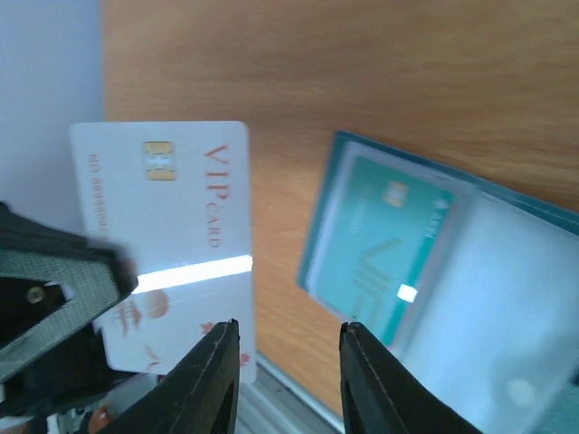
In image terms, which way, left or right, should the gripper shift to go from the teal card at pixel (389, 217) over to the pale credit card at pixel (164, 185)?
left

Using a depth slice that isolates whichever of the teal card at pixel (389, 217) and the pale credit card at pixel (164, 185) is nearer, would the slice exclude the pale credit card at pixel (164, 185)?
no

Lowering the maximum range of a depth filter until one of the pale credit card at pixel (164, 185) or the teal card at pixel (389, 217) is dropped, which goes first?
the teal card

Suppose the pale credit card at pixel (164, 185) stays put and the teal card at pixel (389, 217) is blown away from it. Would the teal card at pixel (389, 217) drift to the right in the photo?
yes

